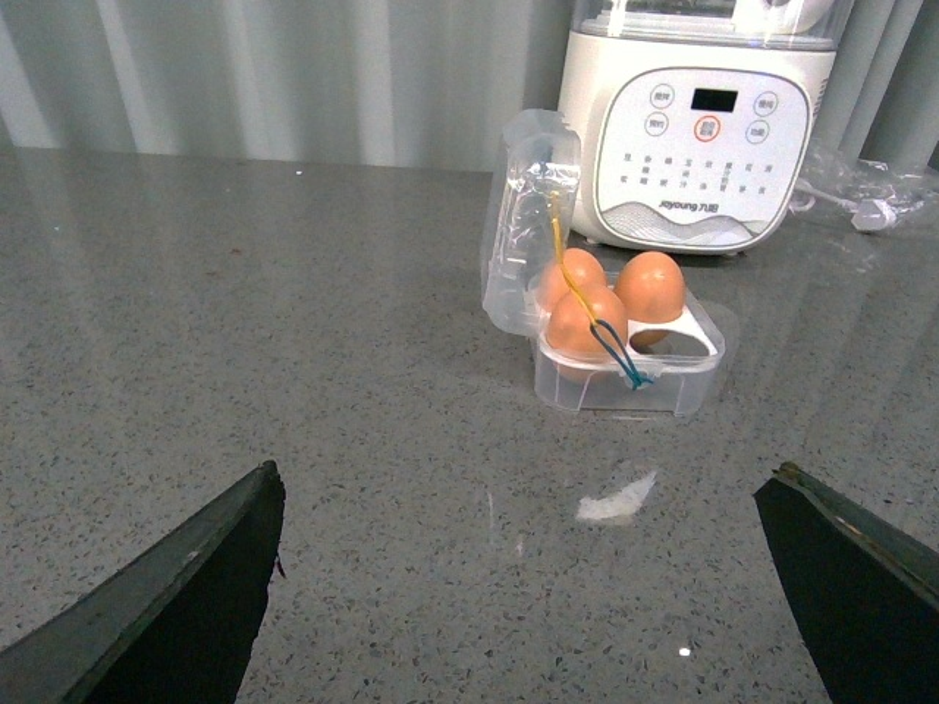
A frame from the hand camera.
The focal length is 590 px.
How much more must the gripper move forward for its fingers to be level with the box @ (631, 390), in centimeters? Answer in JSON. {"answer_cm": 18}
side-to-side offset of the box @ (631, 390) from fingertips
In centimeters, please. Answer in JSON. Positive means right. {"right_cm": 8}
